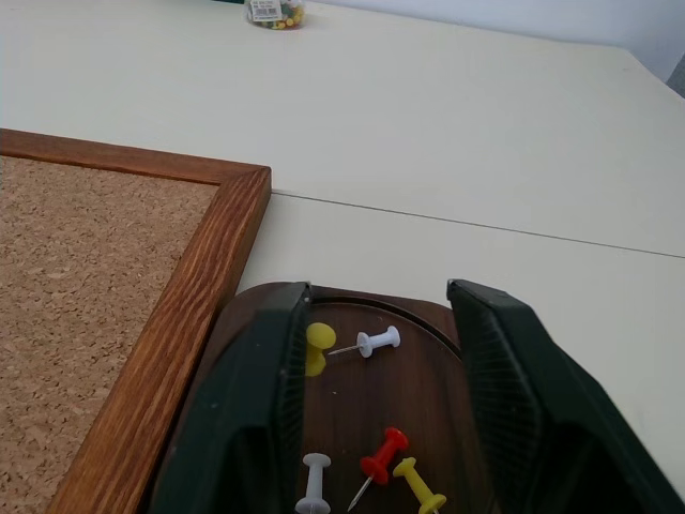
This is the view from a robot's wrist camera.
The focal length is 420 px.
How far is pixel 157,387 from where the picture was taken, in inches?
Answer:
about 4 inches
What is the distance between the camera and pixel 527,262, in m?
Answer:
about 0.20 meters
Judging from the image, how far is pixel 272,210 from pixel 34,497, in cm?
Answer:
about 14 centimeters
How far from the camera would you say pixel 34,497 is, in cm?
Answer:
about 9 centimeters
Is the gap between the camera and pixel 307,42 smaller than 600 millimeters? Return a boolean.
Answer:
true
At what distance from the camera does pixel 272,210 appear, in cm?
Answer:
about 20 centimeters
